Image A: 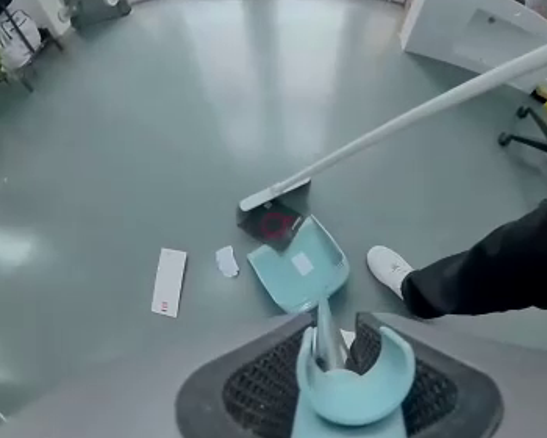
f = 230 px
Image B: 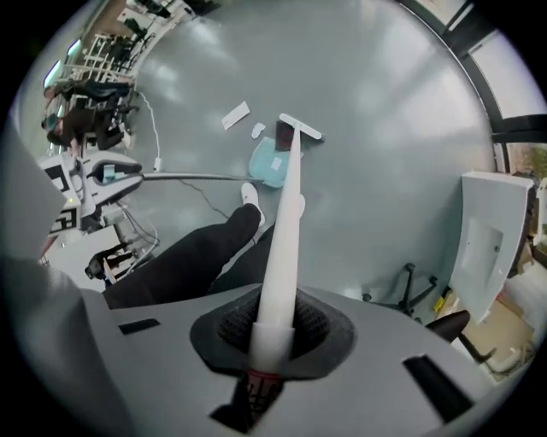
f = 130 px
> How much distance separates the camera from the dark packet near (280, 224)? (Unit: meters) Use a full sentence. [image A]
The z-distance from the camera to the dark packet near (280, 224) is 0.778 meters.
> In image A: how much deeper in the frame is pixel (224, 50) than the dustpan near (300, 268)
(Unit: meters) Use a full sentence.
The distance from the camera to pixel (224, 50) exceeds that to the dustpan near (300, 268) by 0.360 meters.
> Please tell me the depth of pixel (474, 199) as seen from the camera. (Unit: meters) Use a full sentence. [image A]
Pixel (474, 199) appears at a camera distance of 0.727 meters.
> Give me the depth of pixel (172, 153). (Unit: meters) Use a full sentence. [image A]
Looking through the camera, pixel (172, 153) is about 0.912 meters away.
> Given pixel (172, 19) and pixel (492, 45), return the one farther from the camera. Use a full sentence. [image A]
Out of pixel (172, 19) and pixel (492, 45), the one further from the camera is pixel (172, 19).
